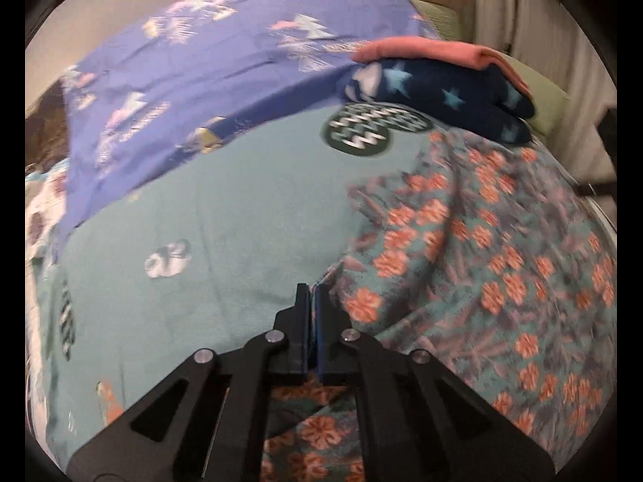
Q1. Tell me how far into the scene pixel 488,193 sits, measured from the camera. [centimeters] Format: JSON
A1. {"result_cm": 14.7}

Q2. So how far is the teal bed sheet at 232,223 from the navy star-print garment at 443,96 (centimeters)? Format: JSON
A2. {"result_cm": 25.8}

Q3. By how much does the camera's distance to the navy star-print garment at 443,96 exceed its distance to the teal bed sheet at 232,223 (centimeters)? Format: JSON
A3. {"result_cm": 2.7}

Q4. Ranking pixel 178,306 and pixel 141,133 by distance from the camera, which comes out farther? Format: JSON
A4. {"result": "pixel 141,133"}

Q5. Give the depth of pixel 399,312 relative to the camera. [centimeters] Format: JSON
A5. {"result_cm": 10.8}

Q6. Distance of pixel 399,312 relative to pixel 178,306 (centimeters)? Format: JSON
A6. {"result_cm": 13.9}

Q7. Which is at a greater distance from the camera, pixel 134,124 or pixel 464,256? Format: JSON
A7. {"result": "pixel 134,124"}

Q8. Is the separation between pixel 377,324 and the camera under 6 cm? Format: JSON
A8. {"result": false}

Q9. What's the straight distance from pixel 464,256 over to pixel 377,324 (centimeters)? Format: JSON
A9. {"result_cm": 7.4}

